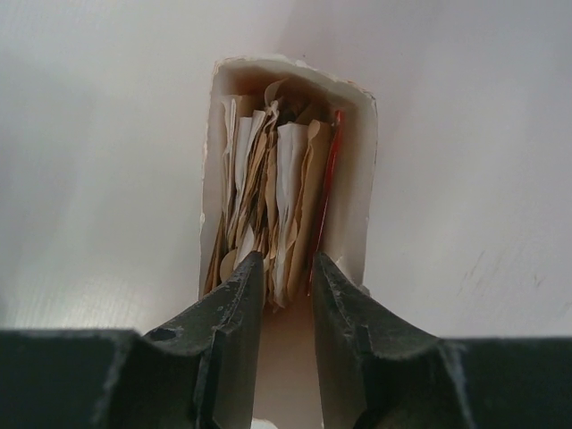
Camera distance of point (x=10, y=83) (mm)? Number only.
238
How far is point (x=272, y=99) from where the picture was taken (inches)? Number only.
6.0
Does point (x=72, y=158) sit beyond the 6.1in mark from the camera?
Yes.
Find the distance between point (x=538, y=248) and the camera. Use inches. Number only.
11.4
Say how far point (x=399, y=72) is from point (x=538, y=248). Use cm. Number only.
17.1
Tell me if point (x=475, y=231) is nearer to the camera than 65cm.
Yes.
